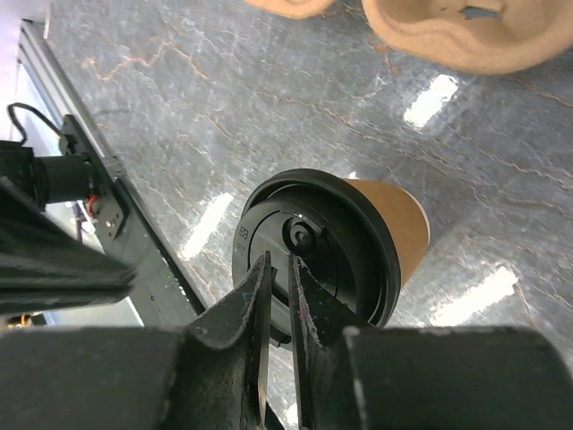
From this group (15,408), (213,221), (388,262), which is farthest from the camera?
(213,221)

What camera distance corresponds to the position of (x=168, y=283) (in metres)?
0.418

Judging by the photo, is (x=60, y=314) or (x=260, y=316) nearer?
(x=260, y=316)

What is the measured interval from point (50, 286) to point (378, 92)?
0.204 m

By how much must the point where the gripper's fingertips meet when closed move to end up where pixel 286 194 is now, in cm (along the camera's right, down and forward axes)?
(0.3, -3.0, 0.5)

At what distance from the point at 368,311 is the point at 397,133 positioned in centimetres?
12.6

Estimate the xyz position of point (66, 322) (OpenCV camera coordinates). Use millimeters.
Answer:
(-423, 206, 672)

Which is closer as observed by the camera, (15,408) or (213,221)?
(15,408)

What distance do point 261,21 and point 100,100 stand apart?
0.288 metres

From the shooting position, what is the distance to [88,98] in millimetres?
475

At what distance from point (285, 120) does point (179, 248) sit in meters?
0.204

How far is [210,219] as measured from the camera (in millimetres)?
352

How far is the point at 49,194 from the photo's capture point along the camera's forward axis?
44.0cm

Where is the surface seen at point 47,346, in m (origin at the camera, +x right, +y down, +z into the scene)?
(-0.023, 0.013, 0.033)

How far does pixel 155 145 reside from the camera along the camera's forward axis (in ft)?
1.284

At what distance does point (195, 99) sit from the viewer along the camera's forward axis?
1.104 ft

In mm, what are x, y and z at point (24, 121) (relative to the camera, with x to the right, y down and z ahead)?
(-487, -177, 648)

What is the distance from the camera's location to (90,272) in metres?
0.133

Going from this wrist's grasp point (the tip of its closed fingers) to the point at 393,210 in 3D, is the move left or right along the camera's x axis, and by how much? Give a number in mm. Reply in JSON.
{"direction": "right", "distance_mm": 54}

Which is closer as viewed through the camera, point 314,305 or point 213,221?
point 314,305

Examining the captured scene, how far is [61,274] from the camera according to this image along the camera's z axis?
5.00 inches

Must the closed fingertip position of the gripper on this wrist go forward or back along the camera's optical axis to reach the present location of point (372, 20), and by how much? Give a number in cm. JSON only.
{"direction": "forward", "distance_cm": 2.7}

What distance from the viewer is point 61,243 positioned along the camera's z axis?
14.0cm

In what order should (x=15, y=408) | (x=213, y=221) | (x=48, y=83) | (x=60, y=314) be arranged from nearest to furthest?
(x=15, y=408)
(x=213, y=221)
(x=48, y=83)
(x=60, y=314)

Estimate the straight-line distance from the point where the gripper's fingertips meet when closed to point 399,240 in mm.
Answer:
55

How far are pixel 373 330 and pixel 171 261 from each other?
40.4 cm

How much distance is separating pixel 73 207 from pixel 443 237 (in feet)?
1.819
